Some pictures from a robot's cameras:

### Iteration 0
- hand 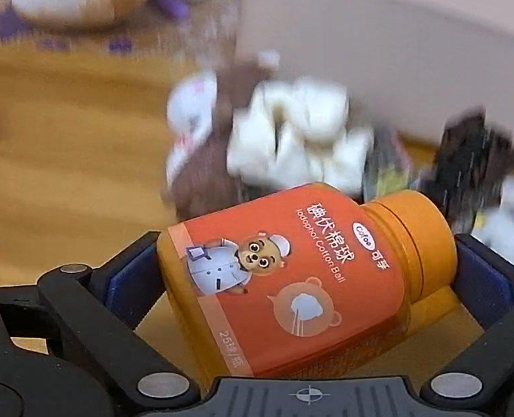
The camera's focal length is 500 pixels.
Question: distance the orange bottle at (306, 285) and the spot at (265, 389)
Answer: Around 54 mm, point to point.

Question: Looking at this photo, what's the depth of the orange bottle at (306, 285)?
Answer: The depth is 118 mm.


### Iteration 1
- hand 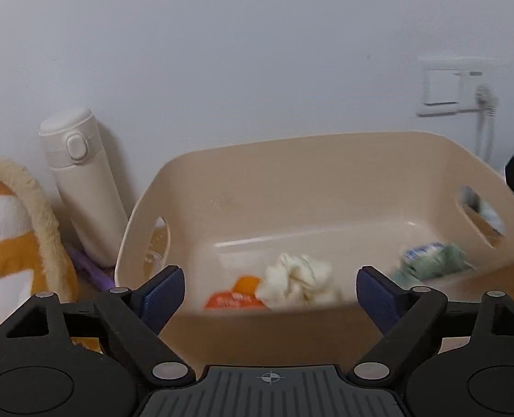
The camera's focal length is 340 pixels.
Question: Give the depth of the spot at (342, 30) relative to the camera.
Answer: About 368 mm.


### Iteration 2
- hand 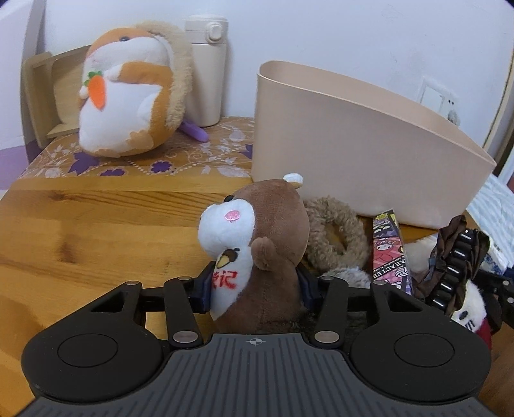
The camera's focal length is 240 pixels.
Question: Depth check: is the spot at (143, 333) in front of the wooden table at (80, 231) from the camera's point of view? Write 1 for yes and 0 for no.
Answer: 1

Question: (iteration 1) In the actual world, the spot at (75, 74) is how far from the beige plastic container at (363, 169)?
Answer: It's about 336 mm.


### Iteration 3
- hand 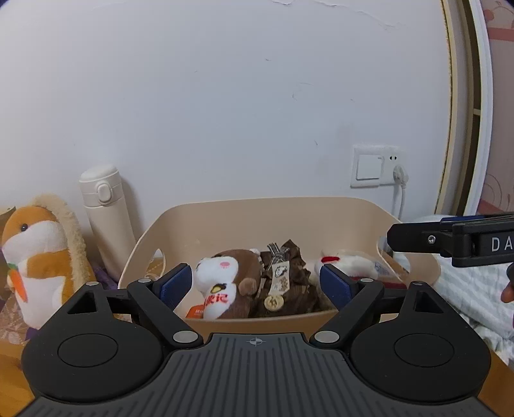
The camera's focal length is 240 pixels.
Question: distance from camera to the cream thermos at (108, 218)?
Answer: Depth: 293 mm.

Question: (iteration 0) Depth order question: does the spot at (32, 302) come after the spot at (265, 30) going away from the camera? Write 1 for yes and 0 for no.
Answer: 0

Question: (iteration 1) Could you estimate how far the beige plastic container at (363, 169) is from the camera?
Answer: The camera is 355 mm from the beige plastic container at (363, 169).

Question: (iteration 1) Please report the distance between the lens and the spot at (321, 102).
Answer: Around 413 mm.

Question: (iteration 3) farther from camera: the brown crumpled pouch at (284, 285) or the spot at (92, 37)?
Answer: Farther: the spot at (92, 37)

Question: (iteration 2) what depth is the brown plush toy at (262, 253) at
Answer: Its depth is about 109 mm.

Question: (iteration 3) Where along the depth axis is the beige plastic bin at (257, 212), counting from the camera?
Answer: The depth is 340 mm.

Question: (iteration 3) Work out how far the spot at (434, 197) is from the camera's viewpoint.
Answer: 603 mm, roughly.

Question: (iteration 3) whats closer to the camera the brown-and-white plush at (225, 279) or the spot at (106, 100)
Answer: The closer one is the brown-and-white plush at (225, 279).

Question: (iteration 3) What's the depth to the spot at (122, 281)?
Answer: Somewhere near 173 mm.

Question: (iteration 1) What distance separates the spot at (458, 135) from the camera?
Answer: 499 mm from the camera.

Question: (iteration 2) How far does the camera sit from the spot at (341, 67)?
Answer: Depth: 372 mm.

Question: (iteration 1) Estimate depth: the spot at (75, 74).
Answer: The depth is 319 mm.

